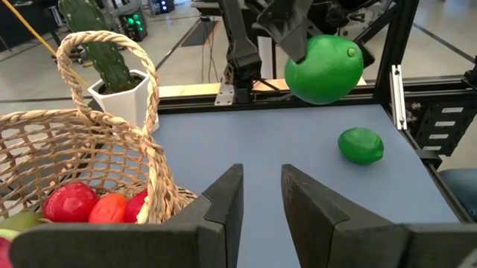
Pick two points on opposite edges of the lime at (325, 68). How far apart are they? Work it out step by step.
Real size ~ 5.3 cm
Edge pixels: (307, 50), (348, 93)
Size in pixels = sqrt((348 - 307)**2 + (93 - 50)**2) = 59 px
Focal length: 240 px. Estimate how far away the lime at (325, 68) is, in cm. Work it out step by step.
Depth = focal length * real size / size in pixels = 240 * 5.3 / 59 = 21.6 cm
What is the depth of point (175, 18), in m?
5.17
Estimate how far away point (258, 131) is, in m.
0.59
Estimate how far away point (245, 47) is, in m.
0.58
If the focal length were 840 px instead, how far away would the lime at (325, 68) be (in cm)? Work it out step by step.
Depth = focal length * real size / size in pixels = 840 * 5.3 / 59 = 75.5 cm
